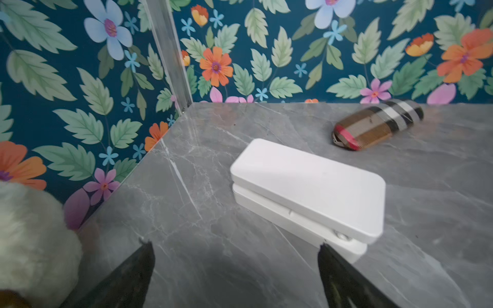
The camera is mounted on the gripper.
Estimate the straight-line distance from the gripper tips to the woven tan plaid roll. Report lengths in m. Answer in JSON. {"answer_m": 0.279}
For the next grasp on the fluffy cream plush toy, shift left or shift right? Answer in JSON. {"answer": "left"}
How far must the end effector move forward until its tips are level with the fluffy cream plush toy (m)? Answer in JSON. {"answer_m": 0.019}
